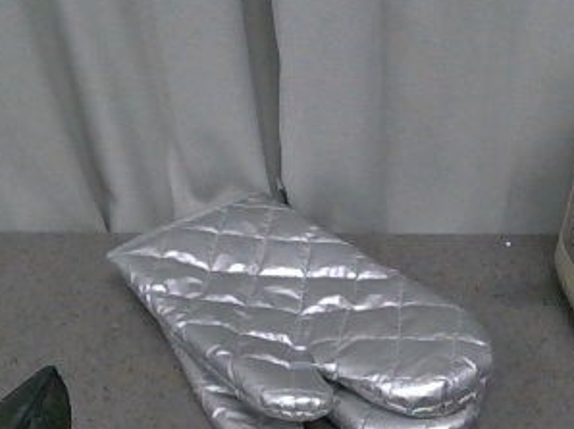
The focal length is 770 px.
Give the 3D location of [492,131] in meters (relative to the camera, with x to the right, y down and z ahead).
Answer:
(0.166, -0.067, 0.619)

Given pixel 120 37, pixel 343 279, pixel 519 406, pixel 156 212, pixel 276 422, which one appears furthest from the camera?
pixel 156 212

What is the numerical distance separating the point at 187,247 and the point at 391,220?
19.1 centimetres

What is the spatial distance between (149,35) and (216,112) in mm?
76

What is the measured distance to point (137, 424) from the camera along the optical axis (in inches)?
18.81

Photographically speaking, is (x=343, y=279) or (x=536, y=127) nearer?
(x=343, y=279)

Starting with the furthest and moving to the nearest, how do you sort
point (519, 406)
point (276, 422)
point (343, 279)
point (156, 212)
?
point (156, 212) → point (343, 279) → point (519, 406) → point (276, 422)

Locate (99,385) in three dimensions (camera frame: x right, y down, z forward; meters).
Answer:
(-0.124, 0.113, 0.507)

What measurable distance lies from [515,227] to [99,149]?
0.360 meters

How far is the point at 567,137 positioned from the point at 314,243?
22.3 cm

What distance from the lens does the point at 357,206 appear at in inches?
25.79

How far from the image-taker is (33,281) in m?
0.606

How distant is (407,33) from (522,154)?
0.464 feet

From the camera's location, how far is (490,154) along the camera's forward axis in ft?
2.067

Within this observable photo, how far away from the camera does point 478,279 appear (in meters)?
0.610

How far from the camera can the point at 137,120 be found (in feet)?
2.081

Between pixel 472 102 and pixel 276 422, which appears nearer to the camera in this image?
pixel 276 422

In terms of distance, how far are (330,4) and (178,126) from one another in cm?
15.5

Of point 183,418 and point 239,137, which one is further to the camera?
point 239,137

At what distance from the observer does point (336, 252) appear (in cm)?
57.2

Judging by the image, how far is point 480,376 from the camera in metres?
0.457

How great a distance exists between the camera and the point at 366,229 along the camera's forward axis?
2.198 feet

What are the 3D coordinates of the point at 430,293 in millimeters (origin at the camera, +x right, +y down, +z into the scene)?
(98, 54, 521)
